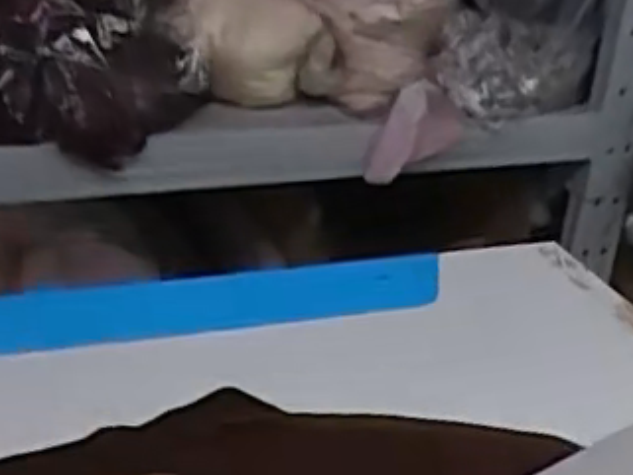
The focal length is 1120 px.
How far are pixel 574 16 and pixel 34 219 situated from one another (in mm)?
706

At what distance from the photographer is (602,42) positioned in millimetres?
1357

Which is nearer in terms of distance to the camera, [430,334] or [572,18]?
[430,334]

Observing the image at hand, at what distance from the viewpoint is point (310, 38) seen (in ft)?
4.279

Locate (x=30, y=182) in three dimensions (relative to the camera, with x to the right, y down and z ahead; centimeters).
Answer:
(-29.7, -5.7, 117.4)

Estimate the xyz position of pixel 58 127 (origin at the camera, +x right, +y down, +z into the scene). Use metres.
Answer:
(-0.264, -0.113, 1.155)

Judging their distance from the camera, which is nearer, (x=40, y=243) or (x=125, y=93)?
(x=125, y=93)

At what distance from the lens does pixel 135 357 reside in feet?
1.923

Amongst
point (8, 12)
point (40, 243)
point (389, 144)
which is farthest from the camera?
point (40, 243)

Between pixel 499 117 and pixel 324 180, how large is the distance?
8.56 inches

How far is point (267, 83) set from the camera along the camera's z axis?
4.268 feet

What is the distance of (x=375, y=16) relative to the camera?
4.282 feet

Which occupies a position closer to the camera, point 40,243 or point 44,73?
point 44,73

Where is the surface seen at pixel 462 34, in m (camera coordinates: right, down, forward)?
(0.176, -0.245, 1.357)

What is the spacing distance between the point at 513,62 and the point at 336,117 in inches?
8.58

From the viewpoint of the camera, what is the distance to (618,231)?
149.2 cm

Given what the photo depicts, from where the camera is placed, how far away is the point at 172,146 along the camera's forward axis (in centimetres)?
124.8

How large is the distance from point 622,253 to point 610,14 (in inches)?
13.36

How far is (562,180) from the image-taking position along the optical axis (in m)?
1.425

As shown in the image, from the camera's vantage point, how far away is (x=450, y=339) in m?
0.652

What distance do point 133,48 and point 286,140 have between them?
223mm

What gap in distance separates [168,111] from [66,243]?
0.340 meters

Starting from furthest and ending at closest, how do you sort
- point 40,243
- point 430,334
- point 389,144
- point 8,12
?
1. point 40,243
2. point 389,144
3. point 8,12
4. point 430,334
